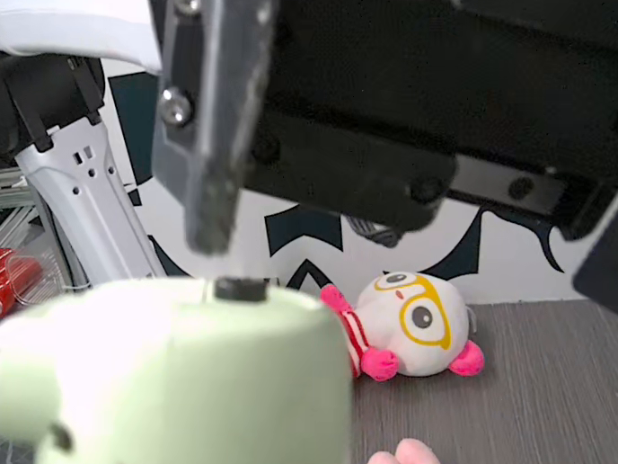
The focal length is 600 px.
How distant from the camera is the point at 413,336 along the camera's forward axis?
0.64 metres

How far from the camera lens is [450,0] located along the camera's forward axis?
0.14 m

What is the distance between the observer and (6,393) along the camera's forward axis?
0.191 feet

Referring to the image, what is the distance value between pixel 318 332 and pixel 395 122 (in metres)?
0.09

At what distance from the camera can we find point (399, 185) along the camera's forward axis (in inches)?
6.06

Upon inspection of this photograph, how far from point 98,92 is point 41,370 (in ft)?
1.47

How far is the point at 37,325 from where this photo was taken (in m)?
0.06

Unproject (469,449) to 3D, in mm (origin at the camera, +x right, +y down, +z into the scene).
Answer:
(145, 193, 583)

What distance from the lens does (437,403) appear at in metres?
0.63

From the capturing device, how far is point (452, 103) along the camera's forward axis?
0.487 ft

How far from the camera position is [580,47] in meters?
0.14

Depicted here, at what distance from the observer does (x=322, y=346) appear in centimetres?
6.6

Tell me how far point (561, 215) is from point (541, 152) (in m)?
0.02

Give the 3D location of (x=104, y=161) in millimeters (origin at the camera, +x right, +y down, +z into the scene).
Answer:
(-166, -51, 471)

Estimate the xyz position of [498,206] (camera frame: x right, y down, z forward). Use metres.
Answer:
(0.045, -0.005, 0.164)

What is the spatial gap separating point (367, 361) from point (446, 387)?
0.281 feet
